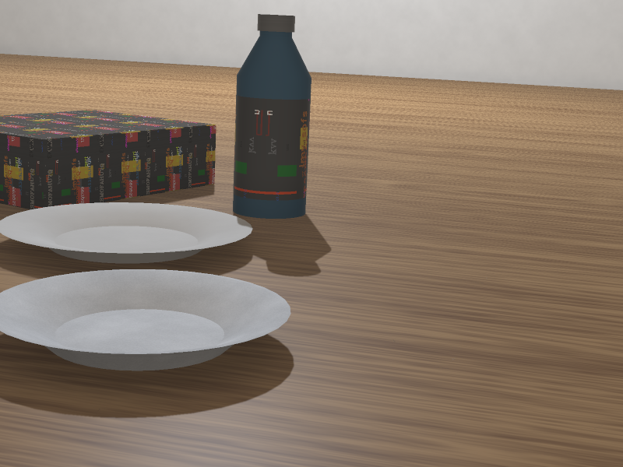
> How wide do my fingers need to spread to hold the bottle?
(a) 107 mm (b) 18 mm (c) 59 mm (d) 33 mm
(c)
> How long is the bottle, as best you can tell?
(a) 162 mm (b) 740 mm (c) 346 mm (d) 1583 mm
(a)
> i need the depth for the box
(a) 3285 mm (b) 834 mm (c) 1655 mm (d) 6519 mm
(b)
